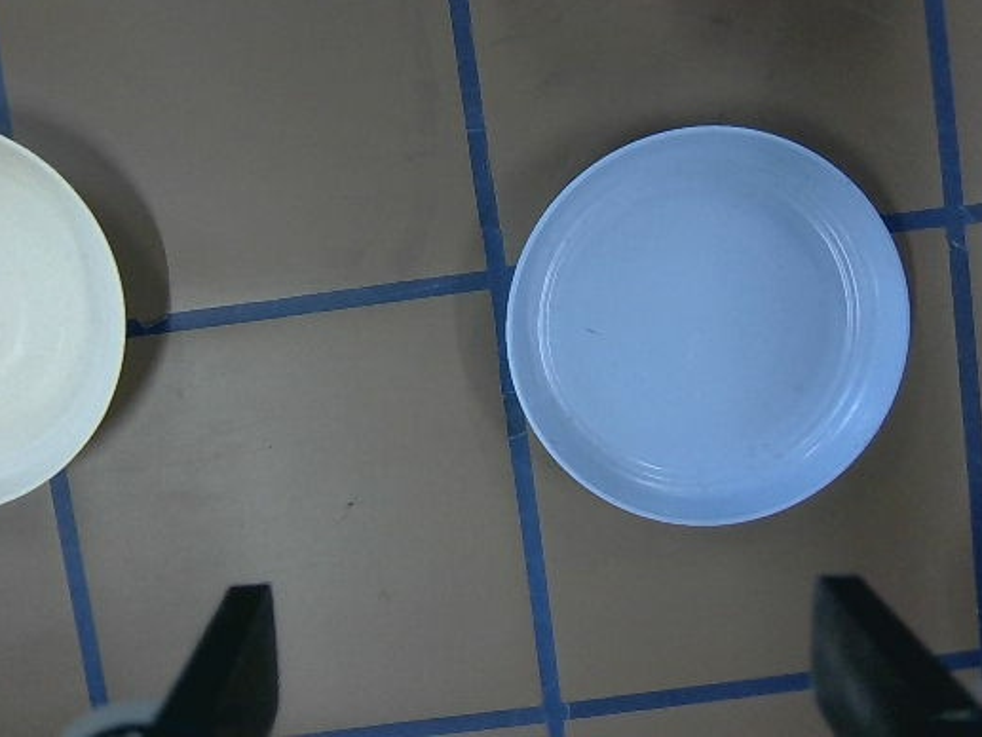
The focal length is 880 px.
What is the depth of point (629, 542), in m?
0.48
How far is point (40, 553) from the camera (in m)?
0.48
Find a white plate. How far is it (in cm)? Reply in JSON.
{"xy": [707, 310], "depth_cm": 45.8}
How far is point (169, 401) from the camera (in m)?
0.47
